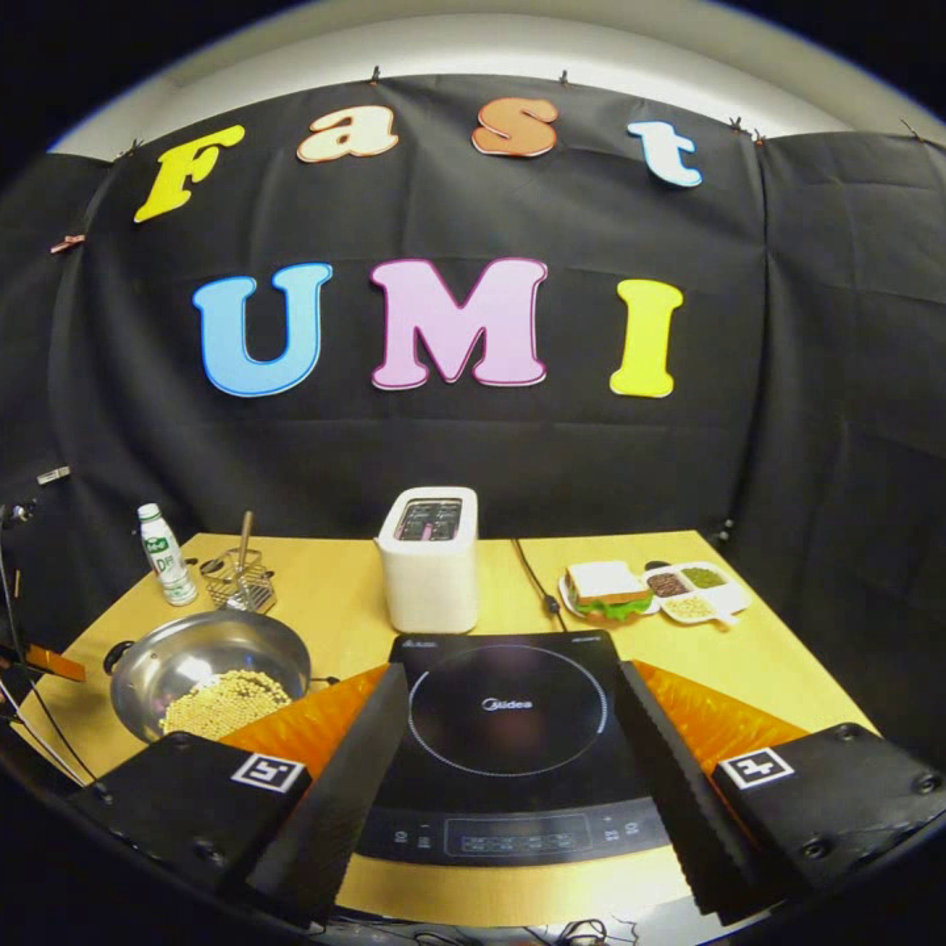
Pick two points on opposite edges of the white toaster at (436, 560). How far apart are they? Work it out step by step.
Real span ≈ 12.2 cm
Edge pixels: (382, 560), (476, 560)
Span in pixels = 476 − 382 = 94 px
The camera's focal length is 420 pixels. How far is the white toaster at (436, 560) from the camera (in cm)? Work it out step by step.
Distance from the camera = focal length × real span / span in pixels = 420 × 12.2 / 94 = 54.5 cm
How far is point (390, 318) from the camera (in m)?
0.811
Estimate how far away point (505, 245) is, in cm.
79.3
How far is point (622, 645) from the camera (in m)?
0.535
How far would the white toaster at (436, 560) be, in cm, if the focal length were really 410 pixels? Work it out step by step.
Distance from the camera = focal length × real span / span in pixels = 410 × 12.2 / 94 = 53.2 cm
